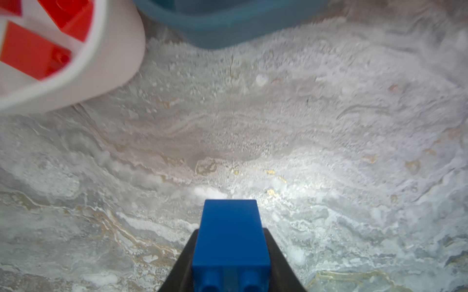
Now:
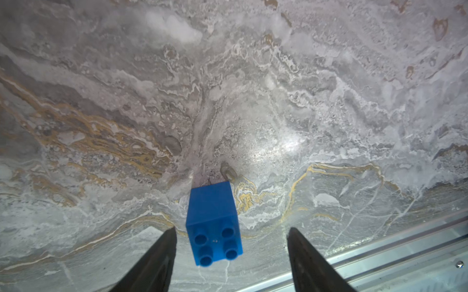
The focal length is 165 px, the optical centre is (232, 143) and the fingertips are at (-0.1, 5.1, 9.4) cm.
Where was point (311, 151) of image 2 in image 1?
[316, 262]
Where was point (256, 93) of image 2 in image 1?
[266, 224]
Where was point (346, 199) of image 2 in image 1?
out of view
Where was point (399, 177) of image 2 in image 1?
[411, 282]
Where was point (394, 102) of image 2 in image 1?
[385, 221]
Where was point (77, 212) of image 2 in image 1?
out of view
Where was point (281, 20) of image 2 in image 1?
[278, 180]
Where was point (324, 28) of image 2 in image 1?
[311, 180]
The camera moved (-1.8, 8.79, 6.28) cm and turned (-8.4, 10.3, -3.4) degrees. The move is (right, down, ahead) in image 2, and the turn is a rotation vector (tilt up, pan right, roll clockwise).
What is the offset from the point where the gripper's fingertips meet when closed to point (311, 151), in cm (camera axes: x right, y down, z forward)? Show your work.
Same point in image 1: (316, 262)
Lens distortion: small, but non-square pixels can throw off triangulation
Estimated depth ≈ 14.0 cm
Right of the camera = (x − centre x) × depth / focal length = (311 − 232) × 14.0 / 165 = 6.7 cm
Down from the camera = (y − centre y) × depth / focal length = (151 − 143) × 14.0 / 165 = 0.7 cm
From the fingertips = (right, down, depth) − fingertips = (6.7, 0.7, 14.0) − (-0.1, 5.1, 9.4) = (6.8, -4.4, 4.6) cm
Would closing now pinch that exact spot? no
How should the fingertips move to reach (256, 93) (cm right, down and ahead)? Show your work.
Same point in image 1: (266, 224)
Lens distortion: small, but non-square pixels can throw off triangulation
Estimated depth ≈ 12.0 cm
Right of the camera ≈ 1.8 cm
Down from the camera ≈ -3.4 cm
From the fingertips = (right, down, depth) − fingertips = (1.8, -3.4, 12.0) − (-0.1, 5.1, 9.4) = (1.9, -8.5, 2.6) cm
Would closing now pinch that exact spot? no
